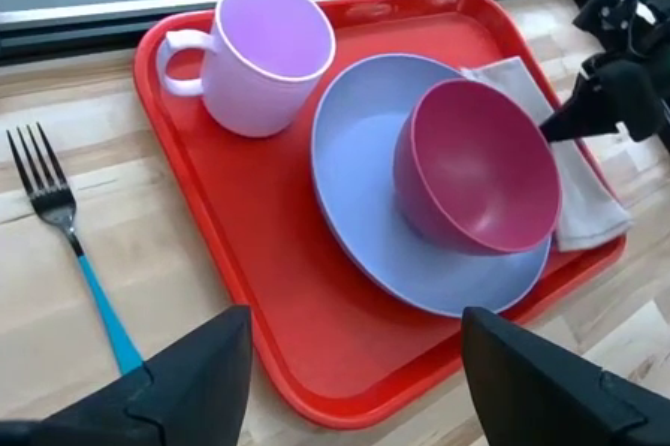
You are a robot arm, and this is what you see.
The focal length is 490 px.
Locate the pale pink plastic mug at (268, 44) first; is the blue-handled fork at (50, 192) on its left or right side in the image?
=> left
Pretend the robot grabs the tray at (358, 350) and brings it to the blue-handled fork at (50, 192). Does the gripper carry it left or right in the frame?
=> left
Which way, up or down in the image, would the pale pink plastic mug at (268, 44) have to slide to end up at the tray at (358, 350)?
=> down
